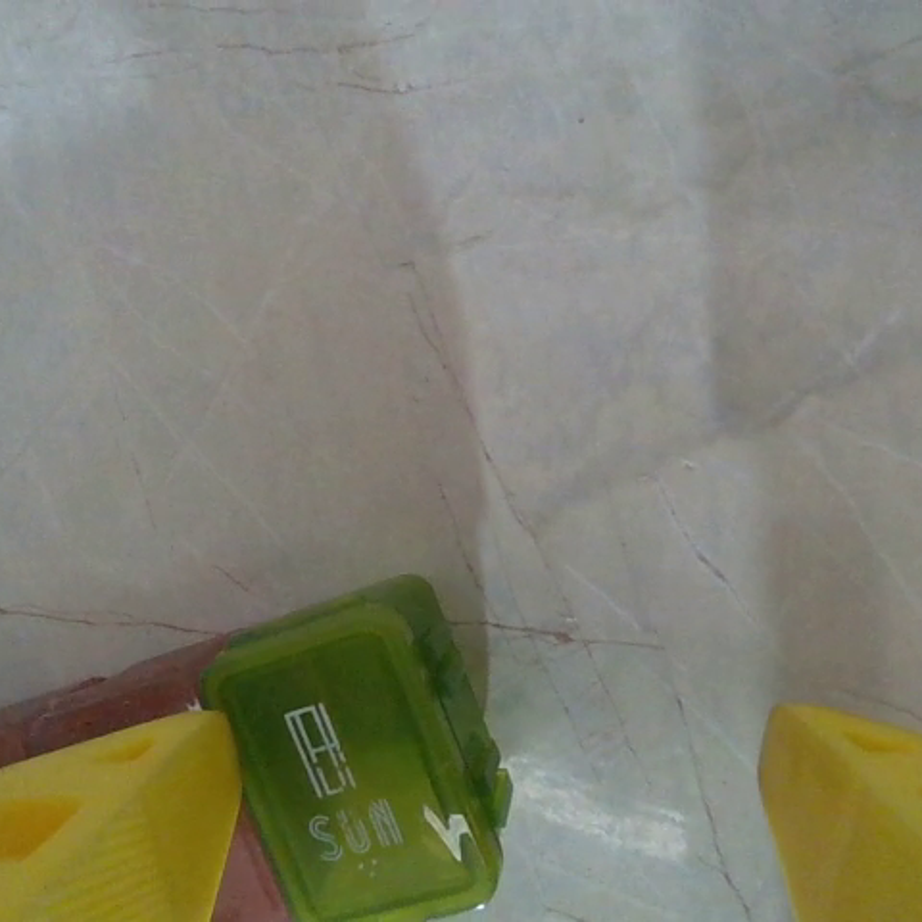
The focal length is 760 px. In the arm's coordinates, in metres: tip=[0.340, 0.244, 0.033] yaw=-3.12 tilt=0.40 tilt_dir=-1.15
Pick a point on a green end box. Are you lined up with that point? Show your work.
Green end box: pixel (379, 788)
Going straight down, the gripper lands at: (515, 688)
Offset right in the image ≈ -0.014 m
Offset up in the image ≈ -0.006 m
Image right, in the arm's axes = (cos(yaw), sin(yaw)) = (cos(-3.12), sin(-3.12)) = (-1.000, -0.022)
Image up, in the arm's axes = (-sin(yaw), cos(yaw)) = (0.022, -1.000)
Move = offset right · image right + offset up · image up = -0.014 · (-1.000, -0.022) + (-0.006) · (0.022, -1.000) = (0.014, 0.006) m
Target = tip + move = (0.340, 0.244) + (0.014, 0.006) = (0.354, 0.250) m
Length of the move = √(0.014² + 0.006²) = 0.015 m
Lined up (within 0.02 m)? 0.015 < 0.02, so yes
